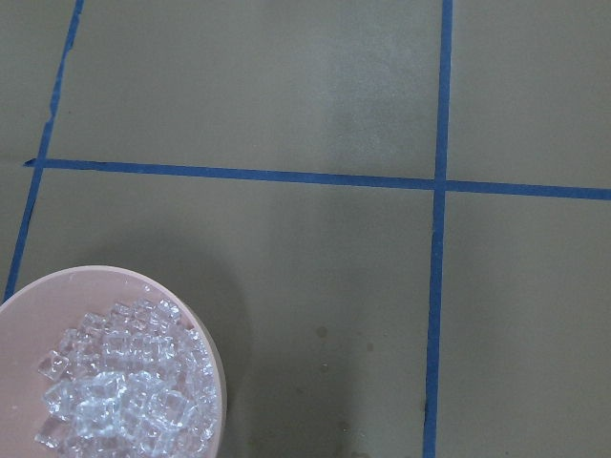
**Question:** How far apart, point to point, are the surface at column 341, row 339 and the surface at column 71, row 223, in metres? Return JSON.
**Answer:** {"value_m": 0.290}

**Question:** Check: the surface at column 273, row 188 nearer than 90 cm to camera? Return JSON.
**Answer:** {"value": true}

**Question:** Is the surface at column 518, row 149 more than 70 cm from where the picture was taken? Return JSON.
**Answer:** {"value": false}

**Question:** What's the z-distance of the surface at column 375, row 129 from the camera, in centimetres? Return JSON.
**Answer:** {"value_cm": 42.7}

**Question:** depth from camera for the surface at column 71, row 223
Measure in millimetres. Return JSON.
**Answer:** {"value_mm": 441}

